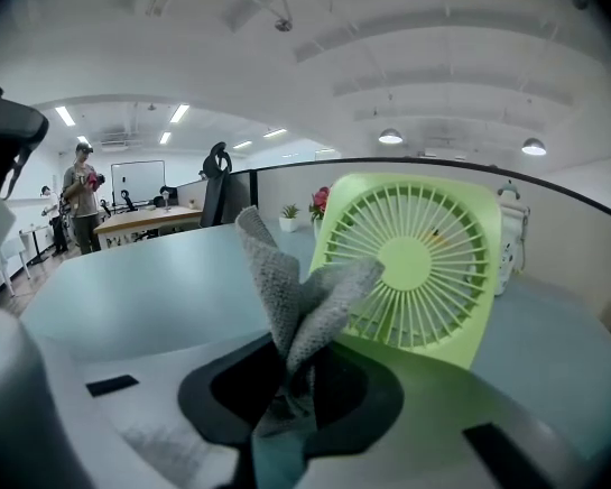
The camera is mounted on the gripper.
| distance between pixel (280,223) and the green fan @ (432,260) | 49.2 centimeters. |
| pixel (280,223) depth (from camera) | 55.2 centimeters. |
| the grey cloth @ (288,286) / pixel (182,194) distance | 216.7 centimeters. |
| depth of pixel (362,102) | 335.1 centimeters. |
| pixel (358,316) / pixel (306,195) distance | 56.1 centimeters. |
| depth to the grey cloth @ (288,286) | 7.7 centimeters. |
| camera proximity the green fan @ (432,260) vs pixel (358,316) | The green fan @ (432,260). |
| pixel (306,195) range from camera | 62.8 centimeters. |
